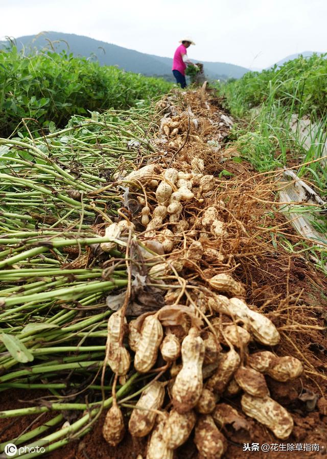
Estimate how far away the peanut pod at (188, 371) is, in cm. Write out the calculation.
Opposite edges: (198, 331), (180, 413)
Physical span ≈ 5.1 cm
Apparent span = √((198 - 180)² + (413 - 331)²) = 84 px
Focal length ≈ 290 px
Distance from the camera = focal length × physical span / apparent span = 290 × 5.1 / 84 = 17.6 cm
